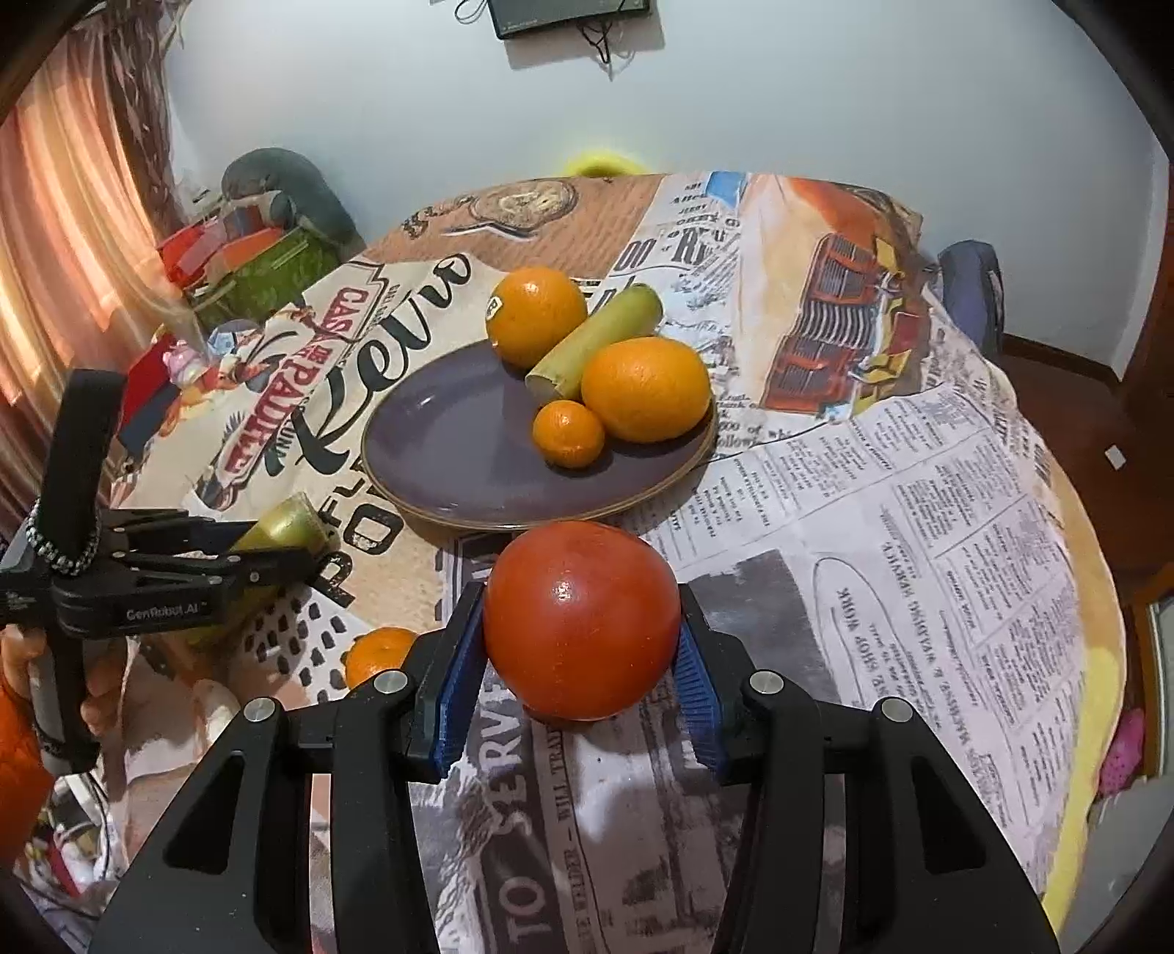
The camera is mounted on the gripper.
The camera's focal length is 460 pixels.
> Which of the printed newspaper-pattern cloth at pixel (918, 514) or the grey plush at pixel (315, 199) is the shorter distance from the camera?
The printed newspaper-pattern cloth
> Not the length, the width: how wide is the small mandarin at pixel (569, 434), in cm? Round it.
4 centimeters
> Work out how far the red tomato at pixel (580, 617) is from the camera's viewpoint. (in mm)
91 millimeters
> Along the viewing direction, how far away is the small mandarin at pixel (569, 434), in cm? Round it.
21 centimeters
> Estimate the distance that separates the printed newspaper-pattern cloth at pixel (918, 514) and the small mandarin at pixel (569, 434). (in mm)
171 millimeters
